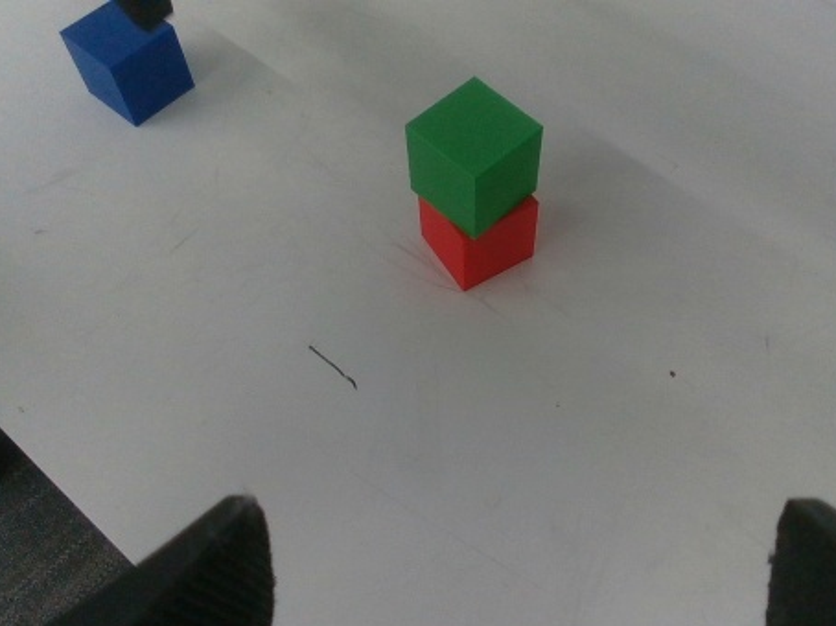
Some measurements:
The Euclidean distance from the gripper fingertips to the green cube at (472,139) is 317 mm.
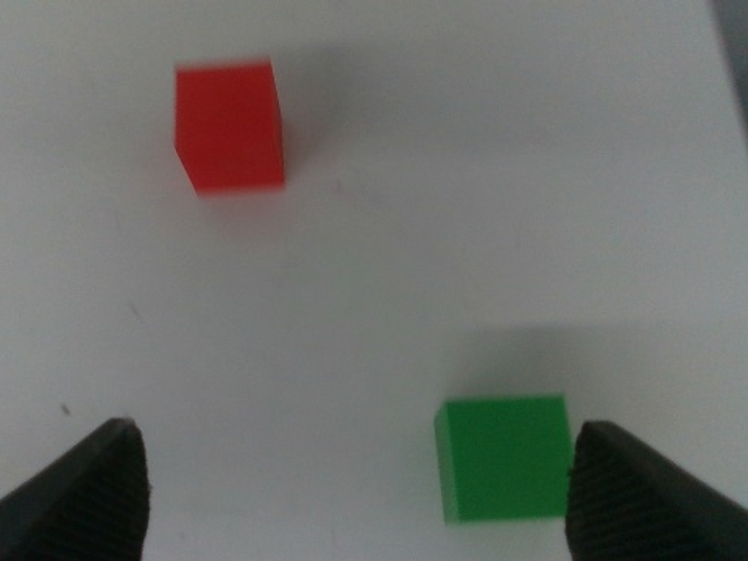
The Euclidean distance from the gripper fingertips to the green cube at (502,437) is 175 mm.
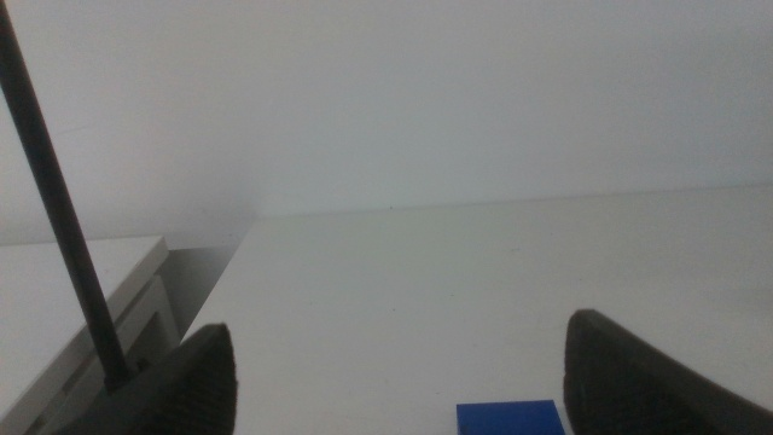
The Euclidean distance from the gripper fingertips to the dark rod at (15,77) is 367 mm.
